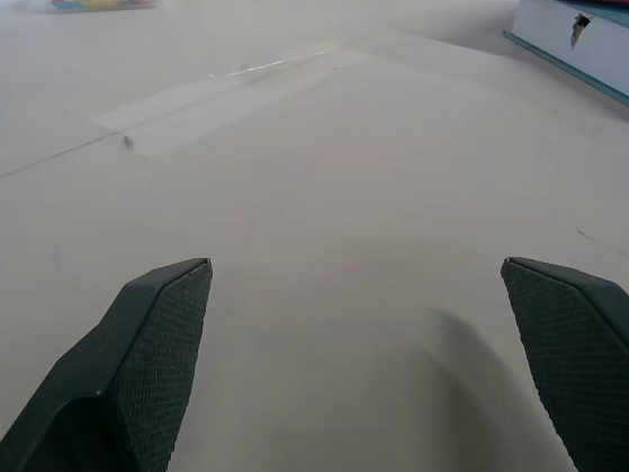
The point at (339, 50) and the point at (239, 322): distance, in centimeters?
That's roughly 22.5 cm.
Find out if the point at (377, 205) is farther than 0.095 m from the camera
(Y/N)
Y
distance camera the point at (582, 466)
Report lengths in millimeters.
71 mm from the camera.
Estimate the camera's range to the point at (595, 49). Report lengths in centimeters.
Looks like 23.4 cm.
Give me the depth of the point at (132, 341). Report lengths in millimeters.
The depth is 64 mm.
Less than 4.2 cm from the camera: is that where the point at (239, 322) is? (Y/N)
N
